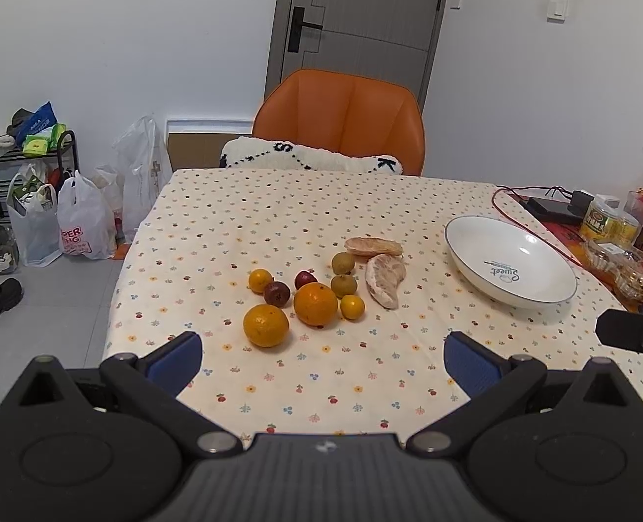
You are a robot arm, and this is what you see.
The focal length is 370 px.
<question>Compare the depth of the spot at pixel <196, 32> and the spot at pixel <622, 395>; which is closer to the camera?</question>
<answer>The spot at pixel <622, 395></answer>
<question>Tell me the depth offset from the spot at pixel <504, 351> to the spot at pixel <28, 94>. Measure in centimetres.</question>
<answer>92.6 centimetres</answer>
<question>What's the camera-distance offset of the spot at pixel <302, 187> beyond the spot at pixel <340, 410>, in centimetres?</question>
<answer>34.1 centimetres</answer>
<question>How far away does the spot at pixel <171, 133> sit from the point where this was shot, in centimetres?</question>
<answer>159.2 centimetres</answer>
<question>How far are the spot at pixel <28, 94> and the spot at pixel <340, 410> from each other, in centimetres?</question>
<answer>205.4 centimetres</answer>
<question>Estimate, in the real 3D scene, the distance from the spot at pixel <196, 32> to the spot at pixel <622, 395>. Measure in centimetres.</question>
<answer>186.0 centimetres</answer>
